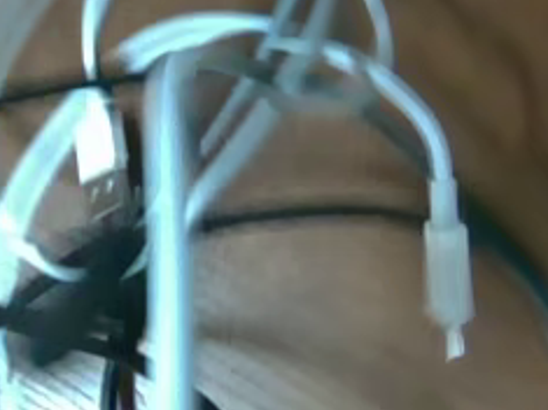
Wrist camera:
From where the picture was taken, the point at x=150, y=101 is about 20.2 centimeters away.
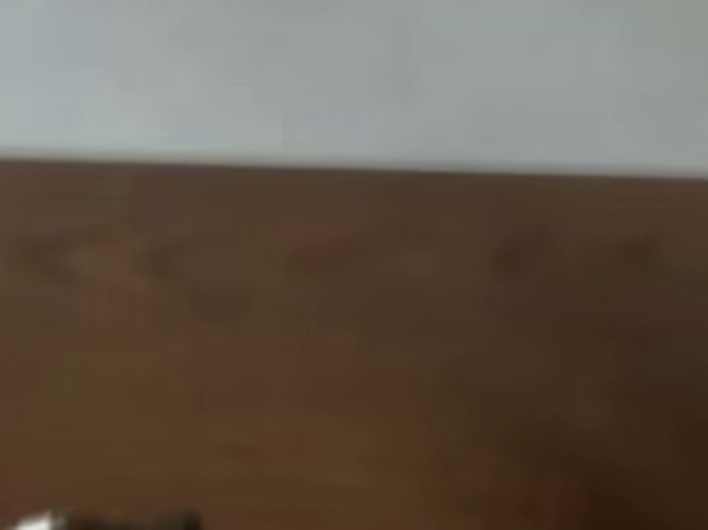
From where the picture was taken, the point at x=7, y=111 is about 74.7 centimeters away.
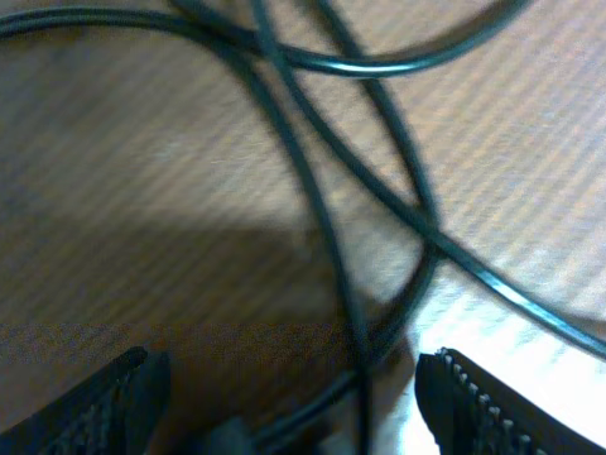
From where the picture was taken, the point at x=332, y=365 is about 10.3 centimeters away.
